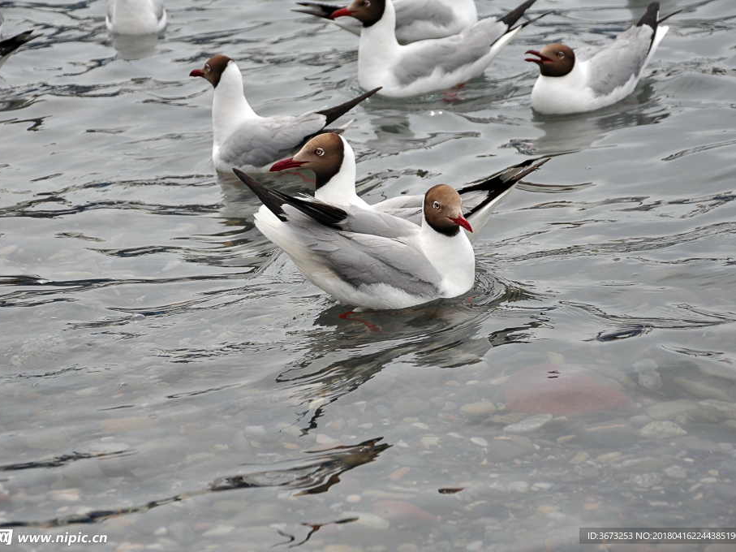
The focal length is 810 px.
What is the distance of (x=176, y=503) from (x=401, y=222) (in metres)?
2.88

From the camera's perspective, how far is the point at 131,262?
6.72 metres

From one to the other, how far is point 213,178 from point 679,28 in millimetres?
7431

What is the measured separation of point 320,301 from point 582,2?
9662 millimetres

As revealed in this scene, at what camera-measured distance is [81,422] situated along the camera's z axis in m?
4.52

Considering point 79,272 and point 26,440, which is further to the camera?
point 79,272

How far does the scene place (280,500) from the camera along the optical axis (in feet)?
12.8

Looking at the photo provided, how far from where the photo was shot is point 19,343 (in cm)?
539

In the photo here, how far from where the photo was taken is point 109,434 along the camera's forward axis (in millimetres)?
4413

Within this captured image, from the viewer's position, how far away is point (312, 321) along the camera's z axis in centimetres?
574

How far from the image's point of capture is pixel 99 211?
25.2 feet

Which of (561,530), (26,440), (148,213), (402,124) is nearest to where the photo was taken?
(561,530)

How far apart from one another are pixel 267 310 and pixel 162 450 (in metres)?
1.72

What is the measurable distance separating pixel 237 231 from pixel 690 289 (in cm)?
393

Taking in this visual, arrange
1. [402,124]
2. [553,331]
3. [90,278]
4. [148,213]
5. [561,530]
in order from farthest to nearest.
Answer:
1. [402,124]
2. [148,213]
3. [90,278]
4. [553,331]
5. [561,530]

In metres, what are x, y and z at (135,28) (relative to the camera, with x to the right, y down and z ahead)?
(-3.71, -3.96, 12.80)

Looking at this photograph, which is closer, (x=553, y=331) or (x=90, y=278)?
(x=553, y=331)

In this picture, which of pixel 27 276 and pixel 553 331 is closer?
pixel 553 331

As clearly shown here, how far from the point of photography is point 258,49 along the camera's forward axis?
40.9 ft

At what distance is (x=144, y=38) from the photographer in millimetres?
13068

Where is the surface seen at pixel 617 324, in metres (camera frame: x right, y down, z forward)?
(1.64, 0.32, 5.34)

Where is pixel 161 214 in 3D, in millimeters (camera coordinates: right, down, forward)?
(-1986, -588, 7691)

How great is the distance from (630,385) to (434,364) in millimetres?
1153
